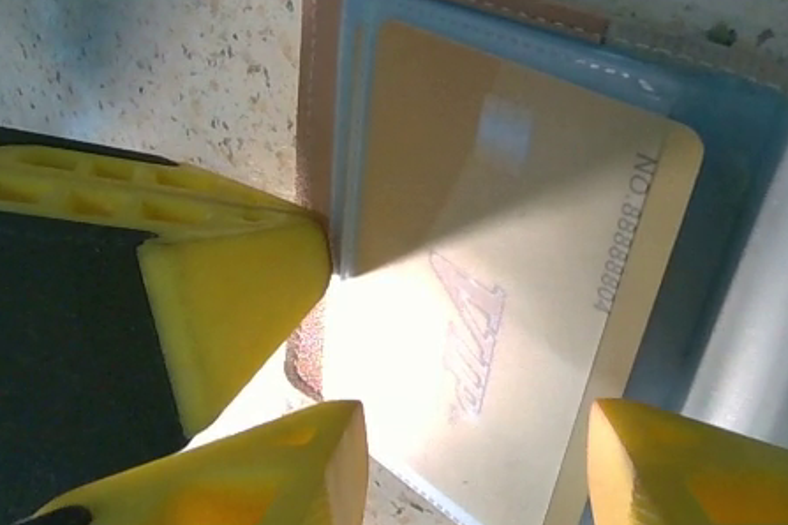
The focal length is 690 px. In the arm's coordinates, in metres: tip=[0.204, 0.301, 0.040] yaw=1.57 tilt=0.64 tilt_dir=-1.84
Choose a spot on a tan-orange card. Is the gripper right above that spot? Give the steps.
Tan-orange card: pixel (499, 244)
Going straight down, the gripper lands at: (545, 371)
Offset right in the image ≈ -0.008 m
Offset up in the image ≈ 0.019 m
Image right, in the arm's axes = (cos(yaw), sin(yaw)) = (cos(1.57), sin(1.57)) = (0.001, 1.000)
Image up, in the arm's axes = (-sin(yaw), cos(yaw)) = (-1.000, 0.001)
Move = offset right * image right + offset up * image up = -0.008 * (0.001, 1.000) + 0.019 * (-1.000, 0.001) = (-0.019, -0.008) m
Goal = tip + move = (0.204, 0.301) + (-0.019, -0.008) = (0.185, 0.293) m
Length of the move = sqrt((-0.019)^2 + (-0.008)^2) = 0.021 m
Lined up (within 0.02 m)? 0.021 >= 0.02, so no
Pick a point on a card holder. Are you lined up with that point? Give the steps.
Card holder: pixel (318, 13)
Going straight down, the gripper lands at: (545, 371)
Offset right in the image ≈ -0.058 m
Offset up in the image ≈ 0.052 m
Image right, in the arm's axes = (cos(yaw), sin(yaw)) = (cos(1.57), sin(1.57)) = (0.001, 1.000)
Image up, in the arm's axes = (-sin(yaw), cos(yaw)) = (-1.000, 0.001)
Move = offset right * image right + offset up * image up = -0.058 * (0.001, 1.000) + 0.052 * (-1.000, 0.001) = (-0.052, -0.058) m
Goal = tip + move = (0.204, 0.301) + (-0.052, -0.058) = (0.152, 0.243) m
Length of the move = sqrt((-0.052)^2 + (-0.058)^2) = 0.078 m
Lined up (within 0.02 m)? 0.078 >= 0.02, so no
